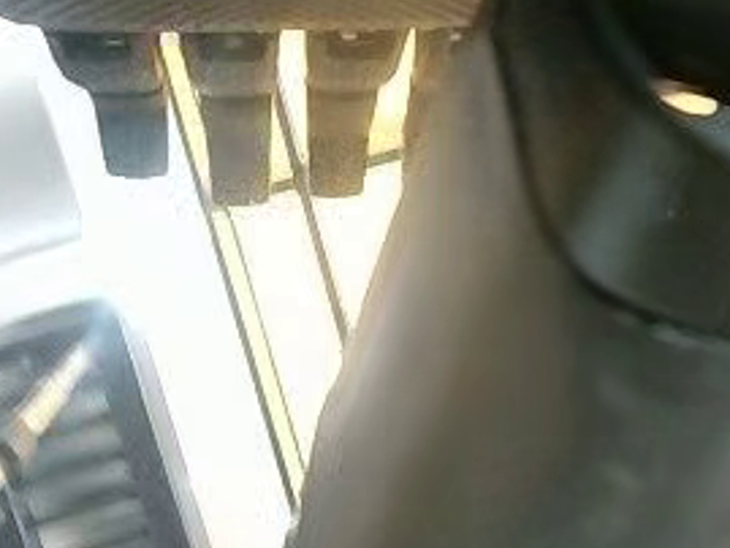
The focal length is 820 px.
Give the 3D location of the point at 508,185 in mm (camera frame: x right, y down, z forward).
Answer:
(9, -5, 50)

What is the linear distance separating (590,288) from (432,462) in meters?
0.017

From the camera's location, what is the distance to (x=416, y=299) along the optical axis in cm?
5.6

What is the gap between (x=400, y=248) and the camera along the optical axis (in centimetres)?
5.8

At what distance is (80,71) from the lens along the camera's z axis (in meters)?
0.119

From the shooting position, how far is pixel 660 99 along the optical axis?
0.146 feet

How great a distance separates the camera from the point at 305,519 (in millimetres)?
70

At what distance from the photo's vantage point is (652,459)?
0.169 feet

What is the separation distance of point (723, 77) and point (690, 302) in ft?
0.066

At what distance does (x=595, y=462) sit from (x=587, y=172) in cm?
1.9

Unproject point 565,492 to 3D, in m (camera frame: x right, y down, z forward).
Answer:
(0.013, 0.014, 0.054)

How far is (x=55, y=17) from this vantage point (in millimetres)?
86

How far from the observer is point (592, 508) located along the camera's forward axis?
5.4 centimetres

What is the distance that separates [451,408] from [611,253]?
15mm

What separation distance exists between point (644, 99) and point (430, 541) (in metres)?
0.033

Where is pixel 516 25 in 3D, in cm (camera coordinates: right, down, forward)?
(0.9, -1.5, 5.0)

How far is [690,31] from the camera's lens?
56 mm
